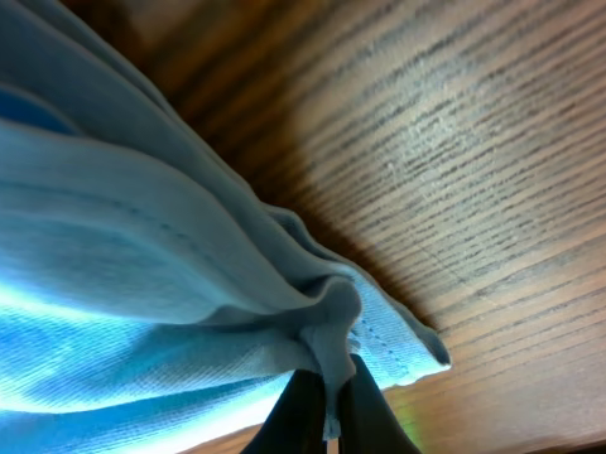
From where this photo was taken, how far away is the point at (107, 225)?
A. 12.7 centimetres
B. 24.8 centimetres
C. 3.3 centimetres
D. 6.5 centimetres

D.

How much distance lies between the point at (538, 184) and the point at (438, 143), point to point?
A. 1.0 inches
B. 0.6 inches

A.

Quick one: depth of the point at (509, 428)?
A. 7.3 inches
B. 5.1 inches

A.

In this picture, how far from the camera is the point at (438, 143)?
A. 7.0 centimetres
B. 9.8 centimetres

A.

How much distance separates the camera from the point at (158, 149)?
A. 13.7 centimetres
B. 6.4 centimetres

B.

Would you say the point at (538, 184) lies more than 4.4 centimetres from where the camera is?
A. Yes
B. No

A.

